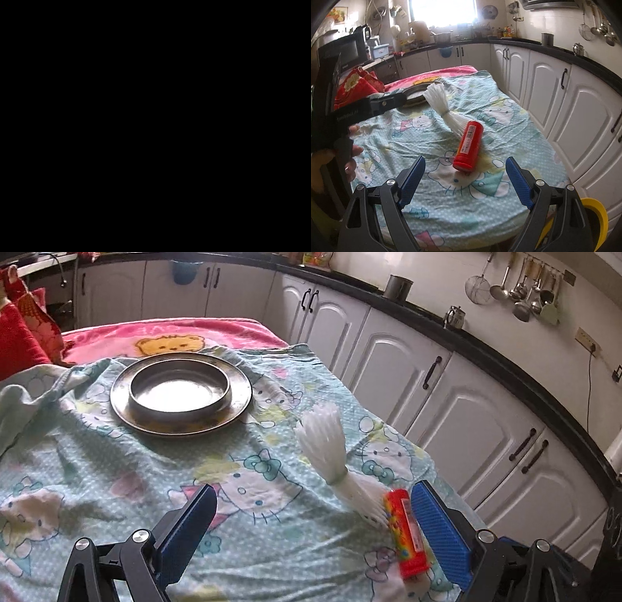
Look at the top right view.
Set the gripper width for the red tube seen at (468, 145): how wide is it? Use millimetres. 34 mm
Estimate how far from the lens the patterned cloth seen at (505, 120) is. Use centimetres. 26.9 cm
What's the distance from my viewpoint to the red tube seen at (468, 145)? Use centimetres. 18.7 cm
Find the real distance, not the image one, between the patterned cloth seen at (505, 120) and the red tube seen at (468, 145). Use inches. 5.1 in
